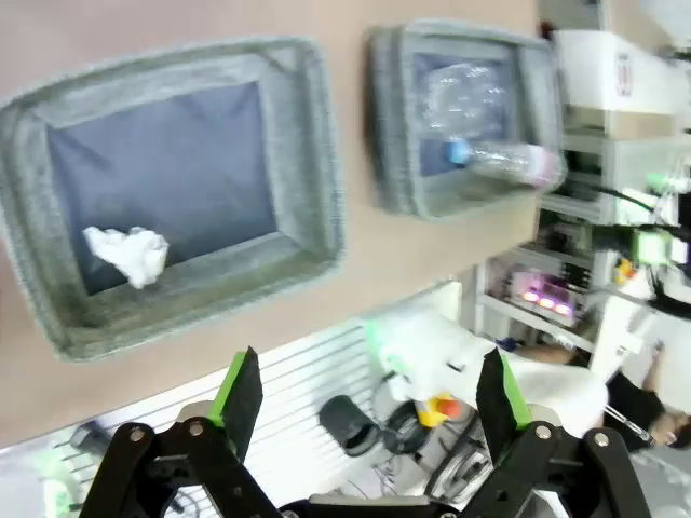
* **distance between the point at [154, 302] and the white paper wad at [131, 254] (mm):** 61
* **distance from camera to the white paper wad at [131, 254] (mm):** 317
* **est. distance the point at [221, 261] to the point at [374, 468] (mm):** 726
